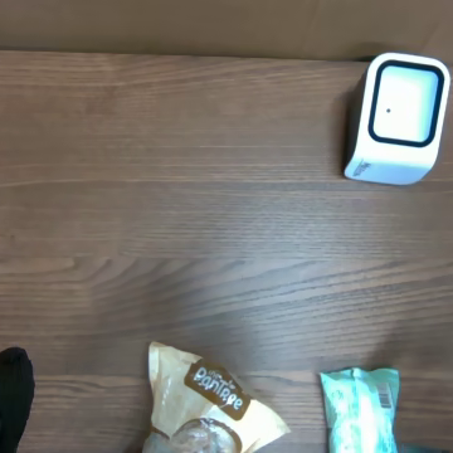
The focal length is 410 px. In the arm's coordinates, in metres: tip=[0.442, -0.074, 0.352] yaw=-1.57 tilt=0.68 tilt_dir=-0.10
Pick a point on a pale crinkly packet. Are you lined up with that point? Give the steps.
Pale crinkly packet: pixel (210, 419)
Spot straight below the gripper: (211, 330)
Offset right in the picture ≈ 0.001 m
Offset up in the picture ≈ -0.080 m
Picture right, in the arm's axes = (cos(yaw), sin(yaw)) = (cos(-1.57), sin(-1.57)) = (0.001, -1.000)
Picture up, in the arm's axes = (-sin(yaw), cos(yaw)) = (1.000, 0.001)
Move = offset right × picture right + offset up × picture up = 0.001 × (0.001, -1.000) + (-0.080) × (1.000, 0.001) = (-0.080, -0.001) m
New position = tip + move = (0.442, -0.074) + (-0.080, -0.001) = (0.362, -0.075) m
Distance to move = √((-0.080)² + (-0.001)²) = 0.080 m
Lined up (within 0.02 m)? 0.080 ≥ 0.02, so no
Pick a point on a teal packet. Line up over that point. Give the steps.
Teal packet: pixel (361, 391)
Spot straight below the gripper: (211, 330)
Offset right in the picture ≈ 0.157 m
Offset up in the picture ≈ -0.059 m
Picture right, in the arm's axes = (cos(yaw), sin(yaw)) = (cos(-1.57), sin(-1.57)) = (0.001, -1.000)
Picture up, in the arm's axes = (-sin(yaw), cos(yaw)) = (1.000, 0.001)
Move = offset right × picture right + offset up × picture up = 0.157 × (0.001, -1.000) + (-0.059) × (1.000, 0.001) = (-0.059, -0.157) m
New position = tip + move = (0.442, -0.074) + (-0.059, -0.157) = (0.383, -0.231) m
Distance to move = √((-0.059)² + (-0.157)²) = 0.168 m
Already lined up (within 0.02 m)? 0.168 ≥ 0.02, so no
